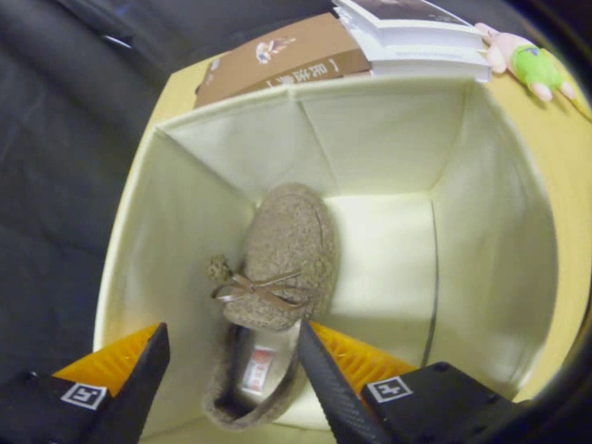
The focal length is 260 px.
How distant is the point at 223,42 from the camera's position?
568 mm

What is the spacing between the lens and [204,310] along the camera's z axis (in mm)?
185

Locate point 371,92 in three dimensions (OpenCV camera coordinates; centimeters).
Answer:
(4.2, -7.4, 11.5)

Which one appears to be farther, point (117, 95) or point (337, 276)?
point (117, 95)

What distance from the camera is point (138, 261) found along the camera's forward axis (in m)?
0.131

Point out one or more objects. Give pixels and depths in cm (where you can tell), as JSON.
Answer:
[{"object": "fuzzy brown shoe", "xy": [277, 282], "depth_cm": 17.2}, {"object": "small plush toy", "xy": [527, 64]}, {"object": "yellow table", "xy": [588, 161]}, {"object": "cream storage box", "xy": [480, 250]}]

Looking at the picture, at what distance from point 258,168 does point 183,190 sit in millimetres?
62

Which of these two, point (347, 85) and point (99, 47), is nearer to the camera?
point (347, 85)

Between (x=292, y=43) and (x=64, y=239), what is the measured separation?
0.620m

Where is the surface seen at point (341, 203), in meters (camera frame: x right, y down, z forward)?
(0.041, -0.019, 0.238)

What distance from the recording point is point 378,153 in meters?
0.169

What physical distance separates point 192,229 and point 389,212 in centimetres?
16.2

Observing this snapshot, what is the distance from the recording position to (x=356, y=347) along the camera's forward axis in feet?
0.373

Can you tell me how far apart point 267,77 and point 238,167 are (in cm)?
18.3

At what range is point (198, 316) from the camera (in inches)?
6.99

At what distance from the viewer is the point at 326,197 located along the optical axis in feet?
0.794

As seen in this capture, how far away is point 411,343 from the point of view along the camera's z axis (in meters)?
0.185

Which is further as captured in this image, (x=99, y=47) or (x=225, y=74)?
(x=99, y=47)
